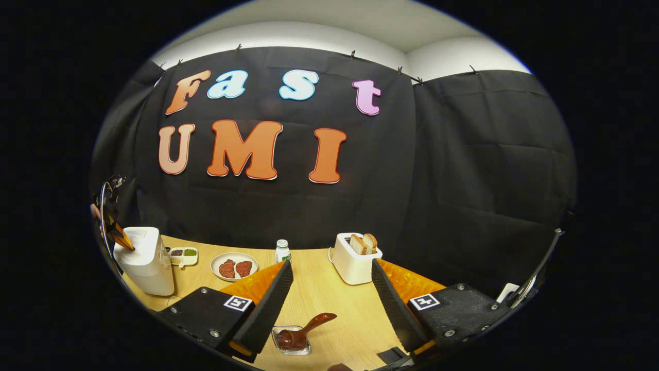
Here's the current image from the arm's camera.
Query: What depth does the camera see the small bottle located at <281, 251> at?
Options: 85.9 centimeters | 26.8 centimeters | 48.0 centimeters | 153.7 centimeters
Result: 48.0 centimeters
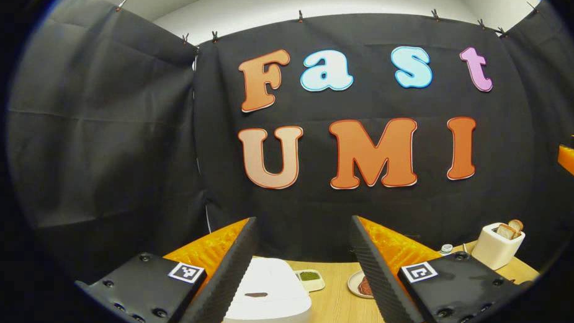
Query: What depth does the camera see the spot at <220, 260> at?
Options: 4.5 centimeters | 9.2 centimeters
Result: 9.2 centimeters
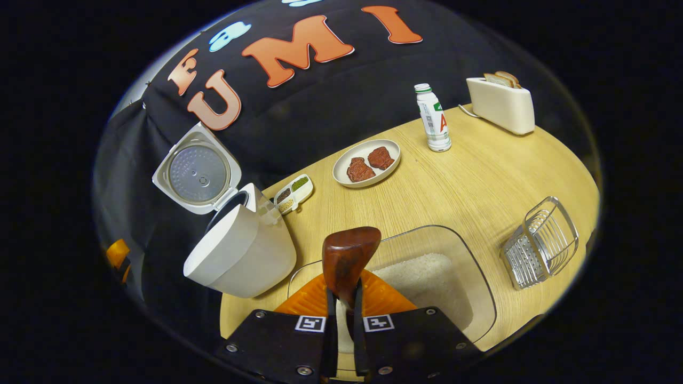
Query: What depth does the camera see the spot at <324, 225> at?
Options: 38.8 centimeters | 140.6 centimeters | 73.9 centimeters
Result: 38.8 centimeters
